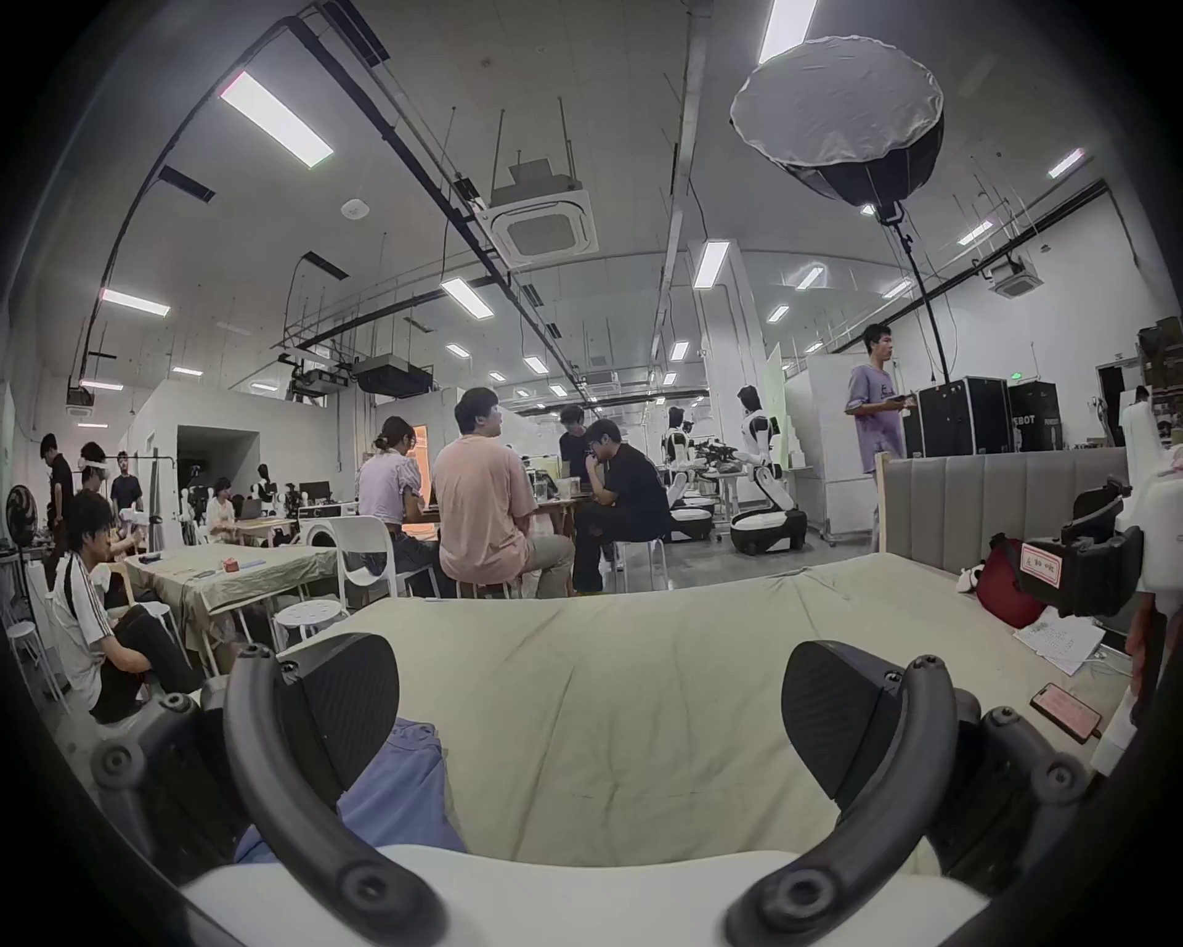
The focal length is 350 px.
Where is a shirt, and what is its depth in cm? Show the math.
Position in the image: (482, 484)
Edges: (479, 436), (493, 584)
Size in pixels = √((493 - 479)² + (584 - 436)²) = 149 px
True size ≈ 70.2 cm
Depth = focal length · true size / size in pixels = 350 · 70.2 / 149 = 164.9 cm
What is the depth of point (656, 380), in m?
8.089
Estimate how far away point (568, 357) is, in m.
8.672
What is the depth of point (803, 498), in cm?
337.5
